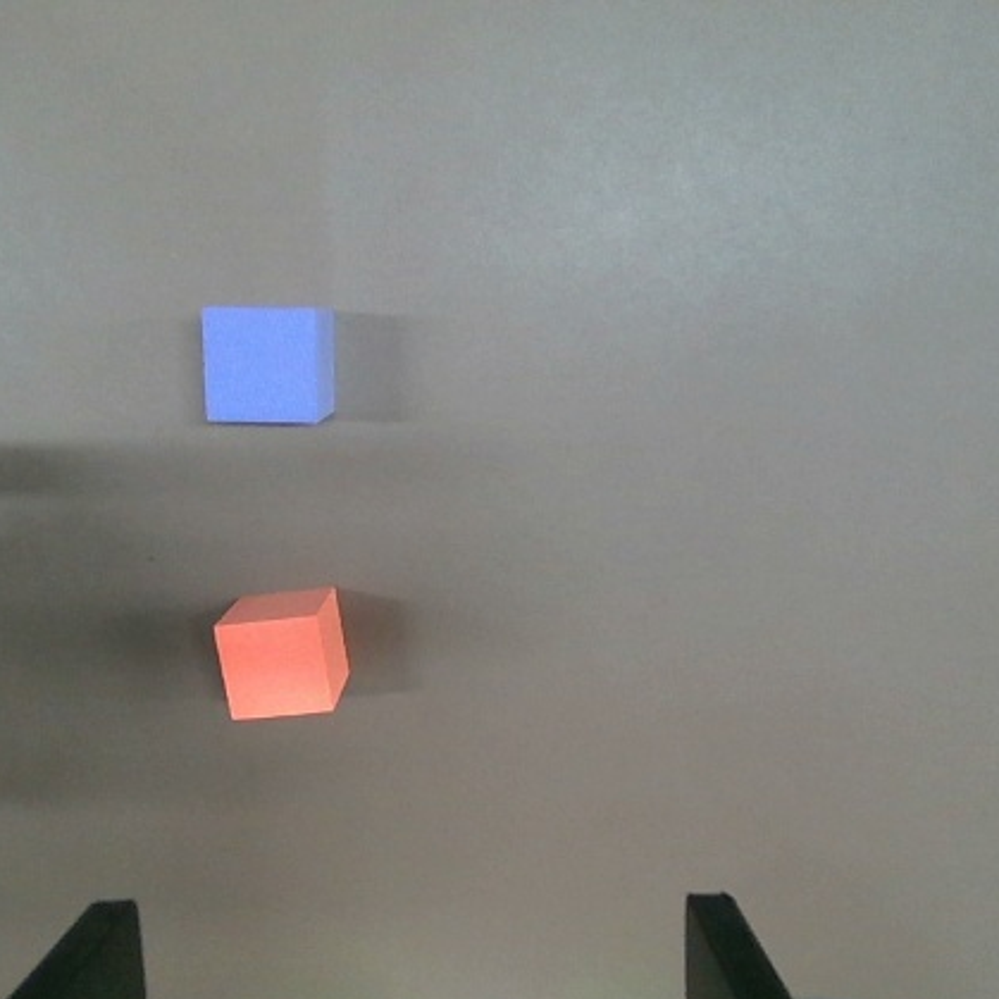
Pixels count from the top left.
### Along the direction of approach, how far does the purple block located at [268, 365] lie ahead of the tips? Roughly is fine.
36 centimetres ahead.

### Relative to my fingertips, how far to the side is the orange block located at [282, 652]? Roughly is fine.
10 centimetres left, approximately.

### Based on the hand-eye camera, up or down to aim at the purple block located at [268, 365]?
Move up in the image.

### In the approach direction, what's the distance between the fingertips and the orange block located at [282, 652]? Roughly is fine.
About 39 centimetres.

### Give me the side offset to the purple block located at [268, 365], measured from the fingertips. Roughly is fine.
Close to 10 centimetres left.

